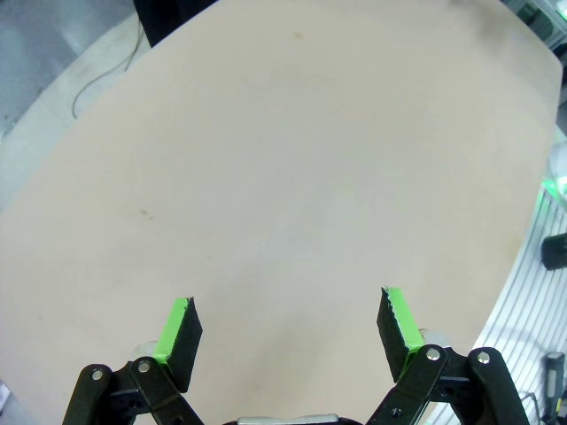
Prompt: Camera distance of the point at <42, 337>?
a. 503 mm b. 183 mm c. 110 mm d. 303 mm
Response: d

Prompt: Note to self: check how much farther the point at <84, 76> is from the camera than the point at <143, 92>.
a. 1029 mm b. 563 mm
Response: a

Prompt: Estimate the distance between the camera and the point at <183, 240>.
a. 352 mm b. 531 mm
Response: a

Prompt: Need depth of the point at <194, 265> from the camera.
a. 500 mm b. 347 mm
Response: b

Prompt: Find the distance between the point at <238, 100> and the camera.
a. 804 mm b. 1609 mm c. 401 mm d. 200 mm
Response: c

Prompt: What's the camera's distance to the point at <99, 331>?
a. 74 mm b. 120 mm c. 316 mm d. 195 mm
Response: c

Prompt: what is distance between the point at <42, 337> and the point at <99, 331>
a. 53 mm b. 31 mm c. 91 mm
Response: c

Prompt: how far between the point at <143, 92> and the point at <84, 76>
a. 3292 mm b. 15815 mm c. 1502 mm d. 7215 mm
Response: c

